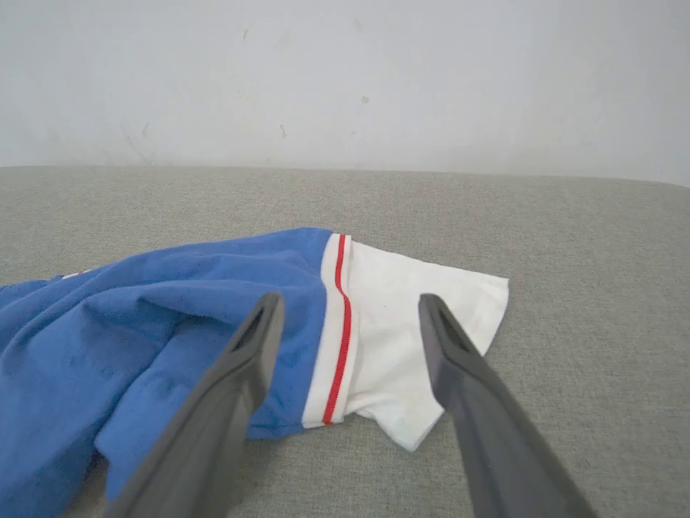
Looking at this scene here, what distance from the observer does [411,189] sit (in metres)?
0.382

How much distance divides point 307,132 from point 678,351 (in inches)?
19.27

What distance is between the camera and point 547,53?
425 mm

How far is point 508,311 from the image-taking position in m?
0.244

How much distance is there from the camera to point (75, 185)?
417mm

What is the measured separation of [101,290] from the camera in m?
0.202

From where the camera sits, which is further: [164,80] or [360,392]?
[164,80]

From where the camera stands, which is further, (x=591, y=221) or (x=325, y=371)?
(x=591, y=221)

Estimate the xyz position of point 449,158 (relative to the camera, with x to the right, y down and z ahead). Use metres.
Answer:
(0.157, -0.152, 0.538)

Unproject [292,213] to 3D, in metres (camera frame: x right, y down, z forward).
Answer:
(-0.052, -0.044, 0.343)

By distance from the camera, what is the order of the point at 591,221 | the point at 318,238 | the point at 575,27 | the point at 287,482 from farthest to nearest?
the point at 575,27 → the point at 591,221 → the point at 318,238 → the point at 287,482

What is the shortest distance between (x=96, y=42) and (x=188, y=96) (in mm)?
137

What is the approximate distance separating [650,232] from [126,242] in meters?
0.472

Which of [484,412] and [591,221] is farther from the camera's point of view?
[591,221]

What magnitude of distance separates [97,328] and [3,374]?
5.0 centimetres

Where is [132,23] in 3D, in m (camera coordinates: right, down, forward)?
(-0.284, -0.314, 0.464)

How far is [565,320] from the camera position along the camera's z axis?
238 millimetres

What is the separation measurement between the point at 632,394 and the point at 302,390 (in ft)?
0.618

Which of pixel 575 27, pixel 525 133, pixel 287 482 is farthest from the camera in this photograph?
pixel 525 133

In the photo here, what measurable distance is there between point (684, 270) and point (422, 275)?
8.58 inches

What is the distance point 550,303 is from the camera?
24.9cm

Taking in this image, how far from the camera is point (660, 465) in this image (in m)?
0.172

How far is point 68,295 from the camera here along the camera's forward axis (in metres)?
0.199
